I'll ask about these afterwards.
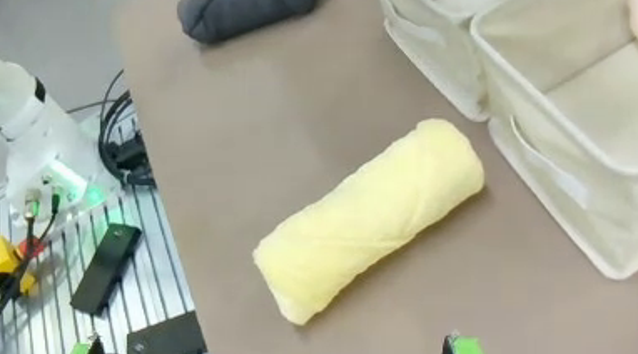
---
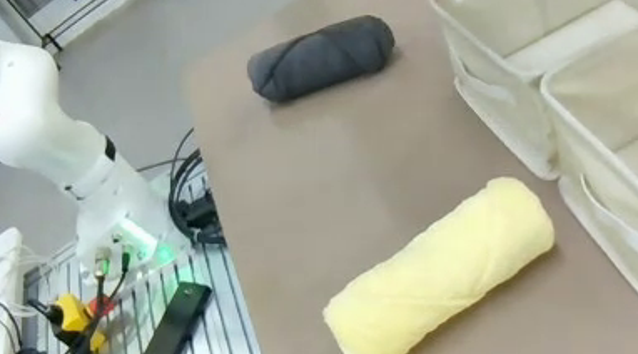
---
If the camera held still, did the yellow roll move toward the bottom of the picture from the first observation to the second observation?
yes
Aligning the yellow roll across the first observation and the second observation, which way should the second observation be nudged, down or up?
up
